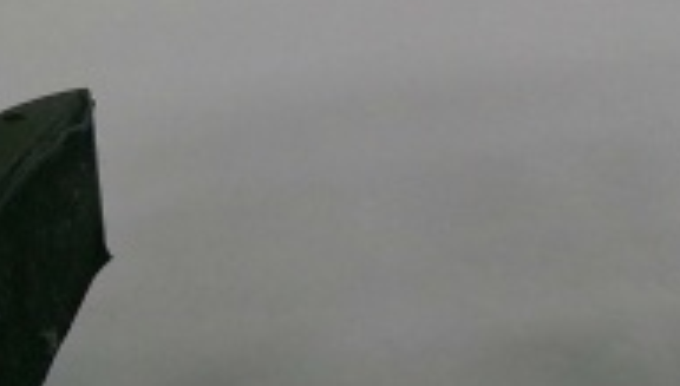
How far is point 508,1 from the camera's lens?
174 mm

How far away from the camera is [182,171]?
162mm

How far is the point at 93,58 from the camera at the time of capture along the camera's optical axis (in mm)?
182

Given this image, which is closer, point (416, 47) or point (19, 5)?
point (416, 47)

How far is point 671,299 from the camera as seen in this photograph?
13.3 centimetres

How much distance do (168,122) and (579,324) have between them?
9.4 centimetres

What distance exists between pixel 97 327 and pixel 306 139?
55mm

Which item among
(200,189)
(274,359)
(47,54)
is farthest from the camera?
(47,54)

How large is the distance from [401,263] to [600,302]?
3.5cm

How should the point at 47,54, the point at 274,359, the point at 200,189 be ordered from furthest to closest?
the point at 47,54 > the point at 200,189 > the point at 274,359

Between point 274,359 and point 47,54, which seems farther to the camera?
point 47,54

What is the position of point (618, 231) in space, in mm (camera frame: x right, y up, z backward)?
(50, -7, -141)

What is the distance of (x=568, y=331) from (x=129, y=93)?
10.7cm

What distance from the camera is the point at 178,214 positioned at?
0.512ft

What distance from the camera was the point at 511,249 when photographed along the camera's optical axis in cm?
14.2

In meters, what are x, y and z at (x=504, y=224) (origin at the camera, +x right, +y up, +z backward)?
(0.031, -0.006, -0.145)

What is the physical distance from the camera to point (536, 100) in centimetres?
15.9

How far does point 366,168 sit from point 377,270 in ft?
0.075

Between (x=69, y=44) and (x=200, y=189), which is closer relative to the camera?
(x=200, y=189)

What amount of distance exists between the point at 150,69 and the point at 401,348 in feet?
0.294

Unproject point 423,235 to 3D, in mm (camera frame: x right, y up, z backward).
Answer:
(15, -8, -146)

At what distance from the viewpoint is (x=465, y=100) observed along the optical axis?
0.529ft

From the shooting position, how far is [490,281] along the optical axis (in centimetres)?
13.9
